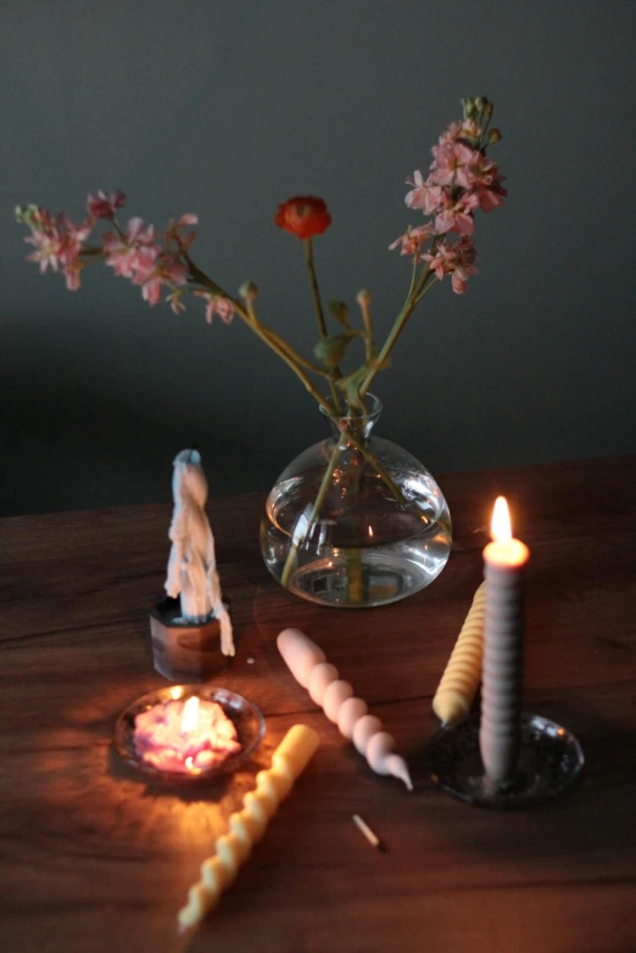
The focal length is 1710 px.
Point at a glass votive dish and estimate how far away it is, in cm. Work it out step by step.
Location: (183, 693)
Edge pixels: (113, 739), (263, 724)
Apparent span = √((263 − 113)² + (739 − 724)²) = 151 px
Physical span ≈ 9.8 cm
Distance from the camera = focal length × physical span / apparent span = 1710 × 9.8 / 151 = 111.0 cm
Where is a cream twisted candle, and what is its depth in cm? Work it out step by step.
Location: (249, 824)
Edge pixels: (183, 929), (310, 729)
Apparent span = √((310 − 183)² + (929 − 729)²) = 237 px
Physical span ≈ 14.1 cm
Distance from the camera = focal length × physical span / apparent span = 1710 × 14.1 / 237 = 101.7 cm
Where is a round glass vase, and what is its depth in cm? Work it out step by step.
Location: (356, 519)
Edge pixels: (336, 606), (380, 402)
Apparent span = √((380 − 336)² + (606 − 402)²) = 209 px
Physical span ≈ 15.2 cm
Distance from the camera = focal length × physical span / apparent span = 1710 × 15.2 / 209 = 124.4 cm
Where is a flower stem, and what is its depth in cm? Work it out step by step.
Location: (321, 319)
Edge pixels: (305, 239), (339, 413)
Apparent span = √((339 − 305)² + (413 − 239)²) = 177 px
Physical span ≈ 12.4 cm
Distance from the camera = focal length × physical span / apparent span = 1710 × 12.4 / 177 = 119.8 cm
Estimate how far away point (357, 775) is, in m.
1.076
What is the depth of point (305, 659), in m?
1.162
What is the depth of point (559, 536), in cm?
135.6
